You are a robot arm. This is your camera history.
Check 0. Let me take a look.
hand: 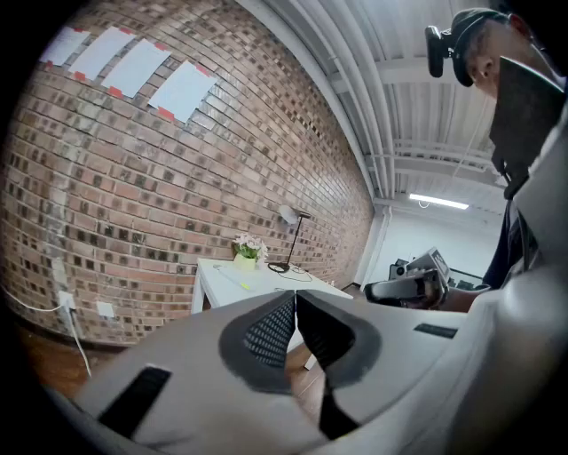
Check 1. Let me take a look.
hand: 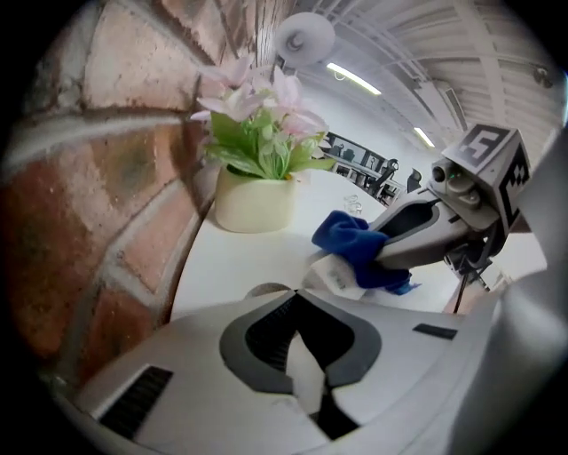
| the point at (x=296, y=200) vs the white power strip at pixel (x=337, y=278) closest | white power strip at pixel (x=337, y=278) |
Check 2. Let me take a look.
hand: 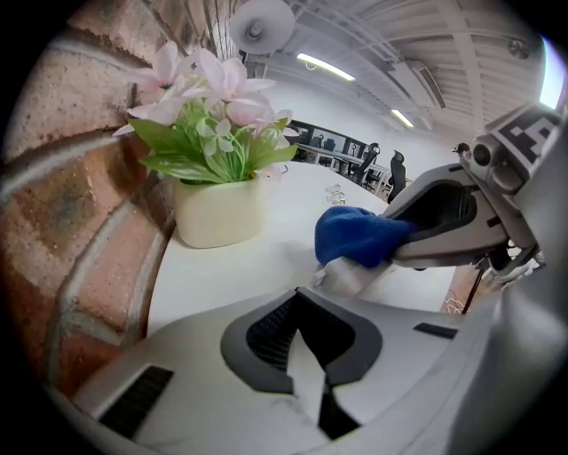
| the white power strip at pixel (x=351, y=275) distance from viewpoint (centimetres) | 9.3 |
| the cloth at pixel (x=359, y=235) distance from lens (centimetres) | 10.5 |
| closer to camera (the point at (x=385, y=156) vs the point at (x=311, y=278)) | point at (x=311, y=278) |
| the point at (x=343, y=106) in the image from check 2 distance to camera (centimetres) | 302.2 |
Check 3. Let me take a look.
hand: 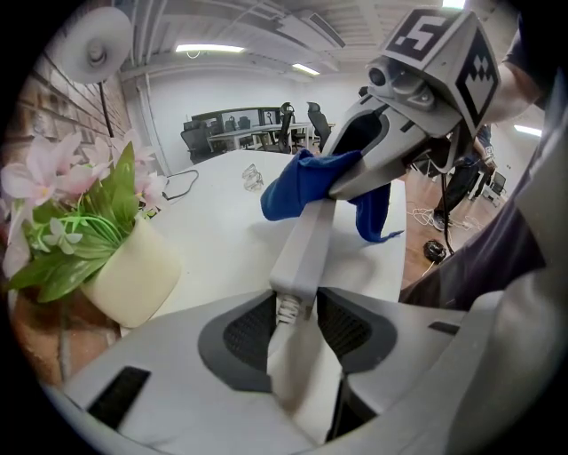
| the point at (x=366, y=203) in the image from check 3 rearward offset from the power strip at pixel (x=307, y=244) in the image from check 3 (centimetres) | 2.5 |
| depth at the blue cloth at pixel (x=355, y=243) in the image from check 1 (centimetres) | 12.3 |
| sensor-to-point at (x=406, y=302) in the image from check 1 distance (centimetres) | 14.2 |
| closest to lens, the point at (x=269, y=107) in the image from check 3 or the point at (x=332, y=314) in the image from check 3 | point at (x=332, y=314) in the image from check 3 |
